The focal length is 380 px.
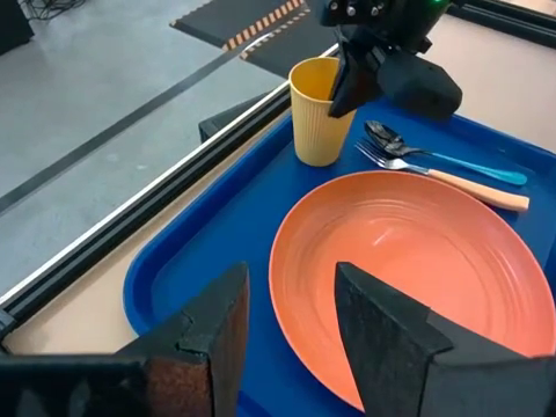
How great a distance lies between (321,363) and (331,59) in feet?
1.069

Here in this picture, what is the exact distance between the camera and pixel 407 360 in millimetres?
65

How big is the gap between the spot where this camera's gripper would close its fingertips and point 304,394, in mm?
276

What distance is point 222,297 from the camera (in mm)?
79

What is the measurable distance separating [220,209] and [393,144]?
242mm

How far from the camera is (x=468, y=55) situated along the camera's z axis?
2.145 ft

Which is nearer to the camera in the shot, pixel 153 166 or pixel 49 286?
pixel 49 286

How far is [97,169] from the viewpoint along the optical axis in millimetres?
1799

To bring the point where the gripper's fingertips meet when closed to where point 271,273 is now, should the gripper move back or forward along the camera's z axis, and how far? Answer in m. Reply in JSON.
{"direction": "forward", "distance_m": 0.250}

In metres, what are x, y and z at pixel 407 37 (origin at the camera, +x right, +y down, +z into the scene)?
(0.107, -0.142, 0.317)

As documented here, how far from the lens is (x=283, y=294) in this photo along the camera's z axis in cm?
35.7

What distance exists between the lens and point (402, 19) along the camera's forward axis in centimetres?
30.6

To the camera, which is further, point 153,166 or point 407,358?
point 153,166

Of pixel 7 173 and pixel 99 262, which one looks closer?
pixel 99 262

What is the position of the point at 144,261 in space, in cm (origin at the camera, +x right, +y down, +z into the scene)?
(-14.3, 5.6, 39.3)

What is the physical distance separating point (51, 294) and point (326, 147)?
14.02 inches

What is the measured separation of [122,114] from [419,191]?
6.427 feet

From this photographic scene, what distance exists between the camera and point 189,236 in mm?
431

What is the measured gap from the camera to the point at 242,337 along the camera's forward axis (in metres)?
0.088

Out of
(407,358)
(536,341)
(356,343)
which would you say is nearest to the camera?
(407,358)

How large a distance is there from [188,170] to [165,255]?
12.4 centimetres

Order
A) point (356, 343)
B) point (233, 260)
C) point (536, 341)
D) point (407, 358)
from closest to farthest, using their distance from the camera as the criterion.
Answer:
1. point (407, 358)
2. point (356, 343)
3. point (536, 341)
4. point (233, 260)

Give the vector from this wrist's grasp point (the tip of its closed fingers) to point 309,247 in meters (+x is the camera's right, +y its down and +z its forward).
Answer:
(0.029, 0.021, 0.289)

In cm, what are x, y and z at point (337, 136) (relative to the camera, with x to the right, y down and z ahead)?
(7.0, -8.6, 45.2)

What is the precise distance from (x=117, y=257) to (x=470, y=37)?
2.270ft

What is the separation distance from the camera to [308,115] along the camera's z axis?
0.425m

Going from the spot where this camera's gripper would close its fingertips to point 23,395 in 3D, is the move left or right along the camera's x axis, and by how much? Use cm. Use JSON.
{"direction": "left", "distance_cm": 2.9}
